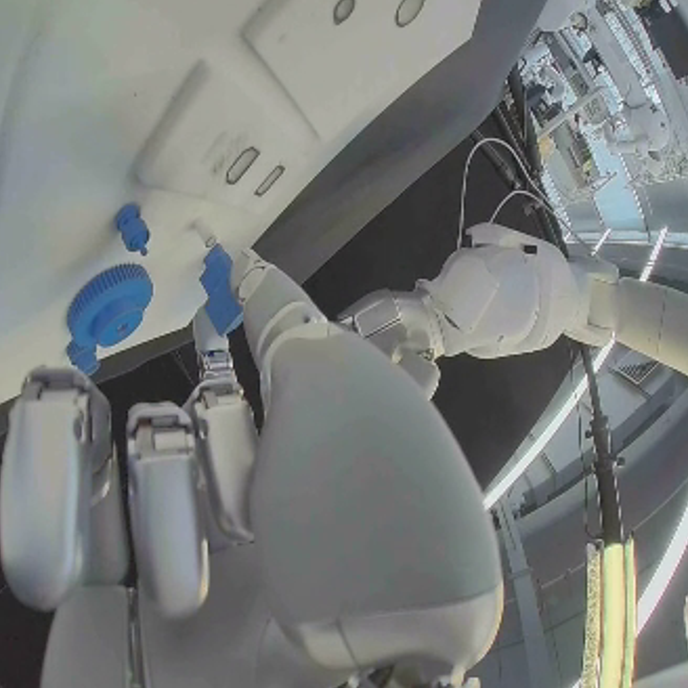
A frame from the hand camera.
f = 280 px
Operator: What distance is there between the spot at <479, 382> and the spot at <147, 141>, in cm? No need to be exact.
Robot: 121 cm
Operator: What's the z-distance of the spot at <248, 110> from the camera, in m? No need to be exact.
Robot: That's 0.12 m.
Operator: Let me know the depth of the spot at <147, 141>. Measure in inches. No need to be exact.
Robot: Estimated at 3 in.
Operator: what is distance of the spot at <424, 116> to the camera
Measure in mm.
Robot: About 298 mm.
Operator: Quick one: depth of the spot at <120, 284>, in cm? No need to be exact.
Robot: I'd say 13 cm.
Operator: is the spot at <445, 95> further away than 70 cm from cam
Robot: No
